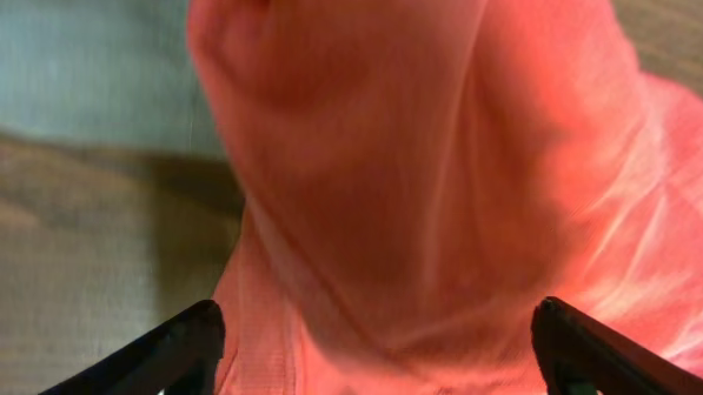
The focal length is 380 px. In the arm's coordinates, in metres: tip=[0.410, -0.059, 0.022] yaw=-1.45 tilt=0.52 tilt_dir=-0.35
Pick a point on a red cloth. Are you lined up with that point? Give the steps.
Red cloth: at (479, 172)
Going straight down, the gripper lands at: (358, 295)
Error right in the image ≈ 0.041 m
Error up in the image ≈ 0.038 m
Image right, in the arm's axes = (cos(yaw), sin(yaw)) = (cos(-1.45), sin(-1.45)) = (0.121, -0.993)
Image up, in the arm's axes = (-sin(yaw), cos(yaw)) = (0.993, 0.121)
Move = error right × image right + error up × image up = 0.041 × (0.121, -0.993) + 0.038 × (0.993, 0.121) = (0.043, -0.036) m
New position = tip + move = (0.410, -0.059) + (0.043, -0.036) = (0.453, -0.095) m
Length of the move = √(0.043² + (-0.036)²) = 0.056 m
Lined up (within 0.02 m)? 0.056 ≥ 0.02, so no
